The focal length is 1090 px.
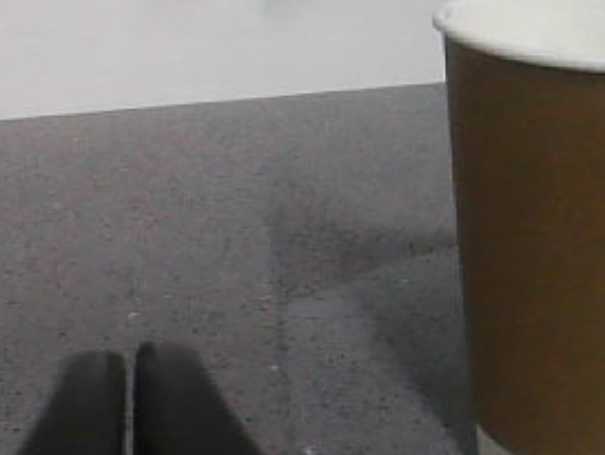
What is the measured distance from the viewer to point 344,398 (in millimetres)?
371

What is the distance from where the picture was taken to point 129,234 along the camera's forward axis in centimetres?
49.7

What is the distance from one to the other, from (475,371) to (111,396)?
9.19 inches

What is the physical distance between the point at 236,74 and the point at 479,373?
397mm

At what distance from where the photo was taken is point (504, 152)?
276 mm

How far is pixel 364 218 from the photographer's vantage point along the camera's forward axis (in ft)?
1.68

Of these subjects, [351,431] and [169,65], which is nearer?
[351,431]

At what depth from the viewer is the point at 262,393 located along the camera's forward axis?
0.37 m

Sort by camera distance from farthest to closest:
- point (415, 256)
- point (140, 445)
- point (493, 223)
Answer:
point (415, 256), point (493, 223), point (140, 445)

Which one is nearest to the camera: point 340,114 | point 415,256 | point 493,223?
point 493,223

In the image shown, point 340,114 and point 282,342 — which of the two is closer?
point 282,342

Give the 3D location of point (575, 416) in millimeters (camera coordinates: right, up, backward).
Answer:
(68, -47, -299)

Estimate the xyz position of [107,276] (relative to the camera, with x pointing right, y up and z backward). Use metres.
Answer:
(-0.081, -0.021, -0.453)

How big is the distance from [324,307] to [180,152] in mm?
196

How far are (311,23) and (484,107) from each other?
1.371 ft

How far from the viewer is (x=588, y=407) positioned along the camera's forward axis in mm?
297

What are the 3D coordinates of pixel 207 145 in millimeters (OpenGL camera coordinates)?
(-52, 45, -607)

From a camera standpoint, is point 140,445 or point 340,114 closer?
point 140,445

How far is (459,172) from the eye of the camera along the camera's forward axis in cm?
29.9

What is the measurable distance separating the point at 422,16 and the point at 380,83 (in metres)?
0.05

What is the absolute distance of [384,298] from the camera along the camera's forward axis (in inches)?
17.21

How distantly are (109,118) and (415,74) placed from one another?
0.20 metres

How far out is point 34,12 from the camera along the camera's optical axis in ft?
2.09
